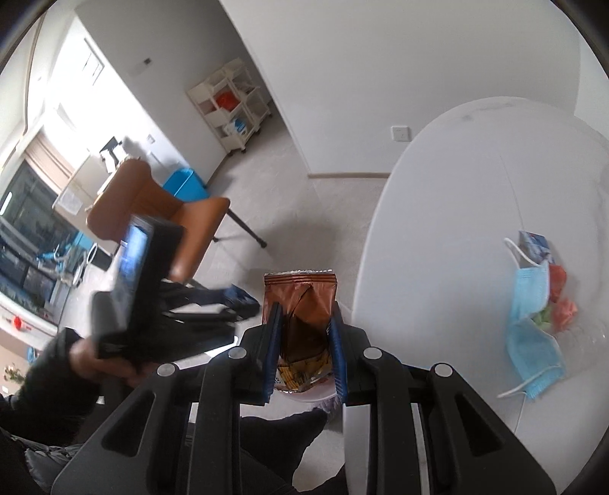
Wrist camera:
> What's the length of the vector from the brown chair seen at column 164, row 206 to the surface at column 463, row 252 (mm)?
That's roughly 1317 mm.
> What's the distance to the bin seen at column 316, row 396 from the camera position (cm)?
It's 45.3 cm away.
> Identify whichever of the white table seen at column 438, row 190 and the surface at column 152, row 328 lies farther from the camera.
The white table seen at column 438, row 190.
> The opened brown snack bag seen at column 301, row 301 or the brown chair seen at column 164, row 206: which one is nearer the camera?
The opened brown snack bag is closer.
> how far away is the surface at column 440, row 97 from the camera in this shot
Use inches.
Roughly 30.3 in from the viewpoint.
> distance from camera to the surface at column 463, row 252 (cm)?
Estimated at 25.7 cm.
